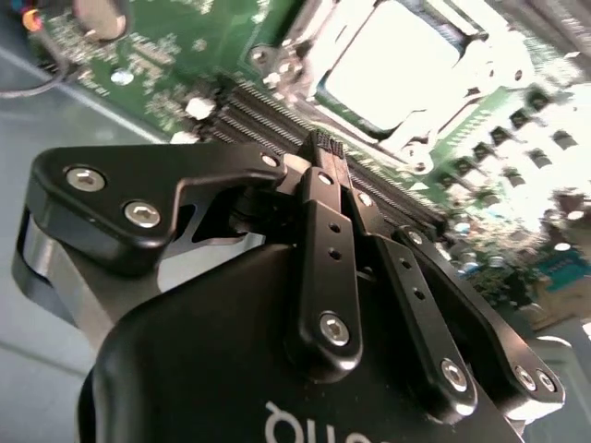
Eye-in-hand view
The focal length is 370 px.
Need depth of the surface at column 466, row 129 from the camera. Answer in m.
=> 0.173 metres
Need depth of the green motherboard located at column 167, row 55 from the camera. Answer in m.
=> 0.169 metres
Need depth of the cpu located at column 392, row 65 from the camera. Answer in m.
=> 0.151 metres
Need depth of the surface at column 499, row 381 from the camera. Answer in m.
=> 0.088 metres
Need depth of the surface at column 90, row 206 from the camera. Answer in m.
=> 0.070 metres
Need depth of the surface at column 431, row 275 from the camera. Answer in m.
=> 0.115 metres
